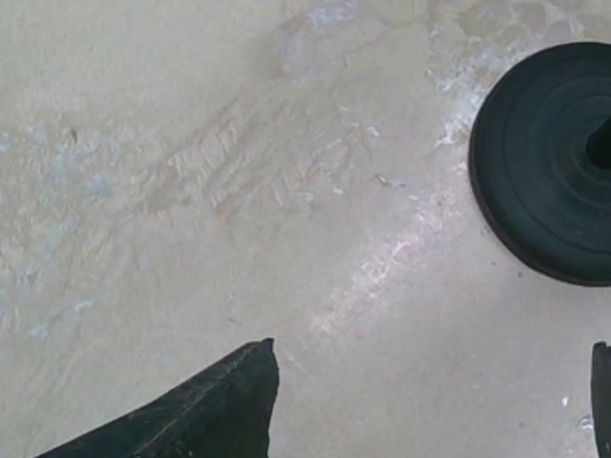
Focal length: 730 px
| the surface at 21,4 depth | 33.8 centimeters. |
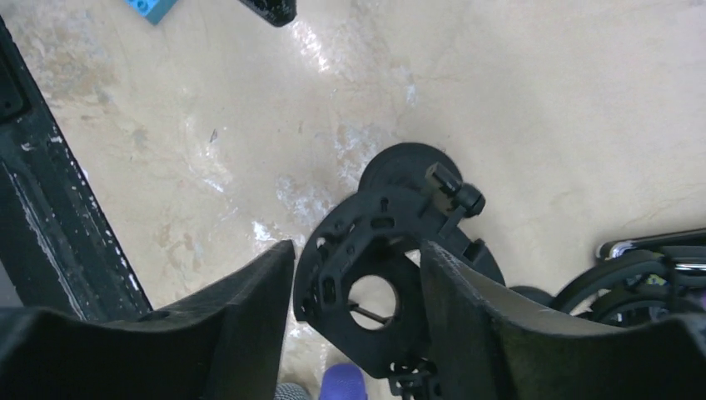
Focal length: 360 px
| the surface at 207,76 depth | 37.6 centimeters. |
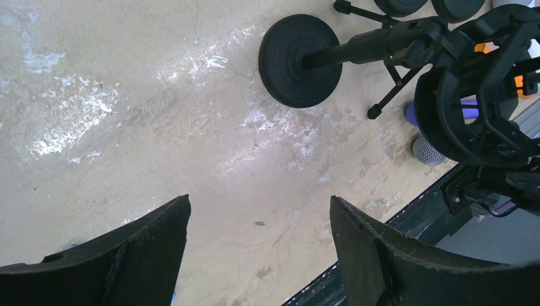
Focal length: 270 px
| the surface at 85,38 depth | 25.7 centimeters. |
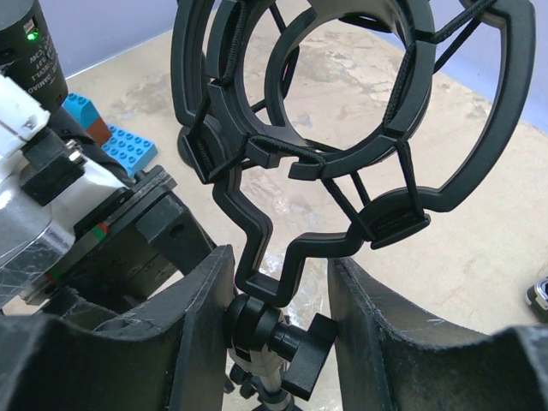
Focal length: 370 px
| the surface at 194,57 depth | 9.9 centimeters. |
